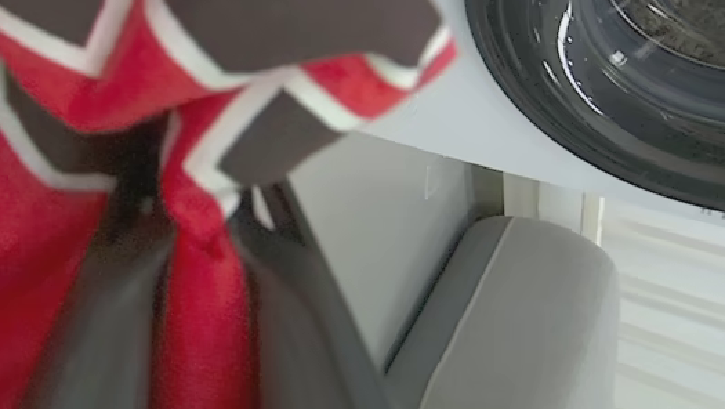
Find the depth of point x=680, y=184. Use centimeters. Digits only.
70.8
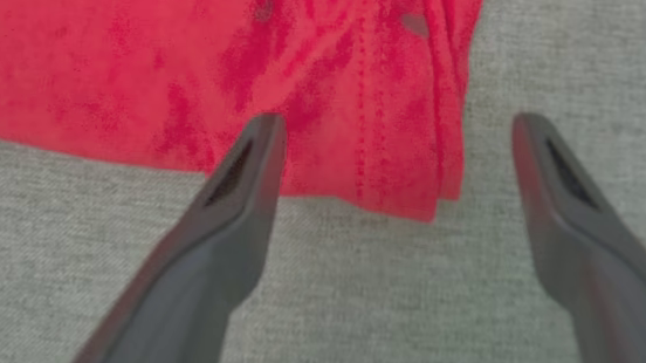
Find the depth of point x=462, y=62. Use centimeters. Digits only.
13.7
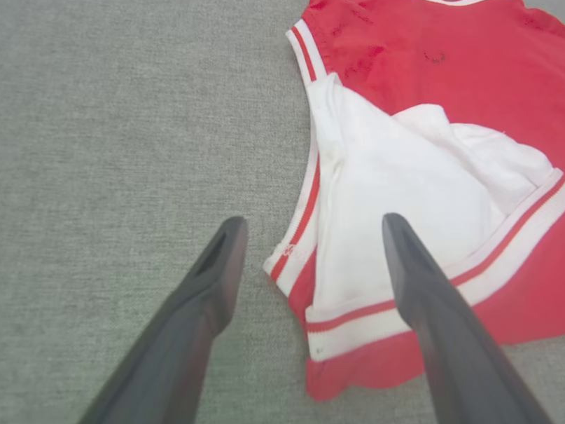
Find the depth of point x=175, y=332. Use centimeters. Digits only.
7.3
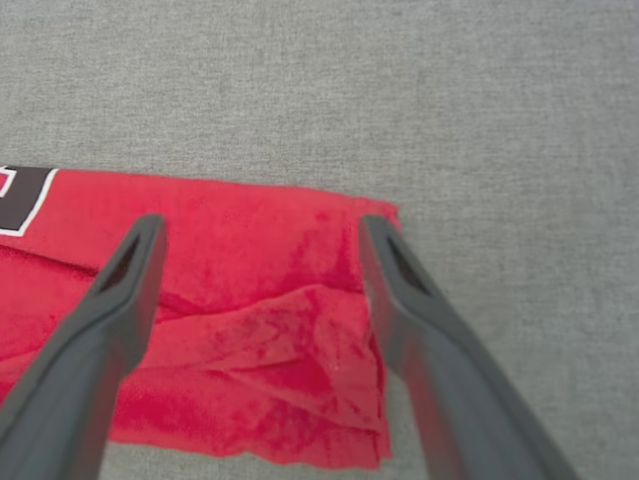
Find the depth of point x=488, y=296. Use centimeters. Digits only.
19.0
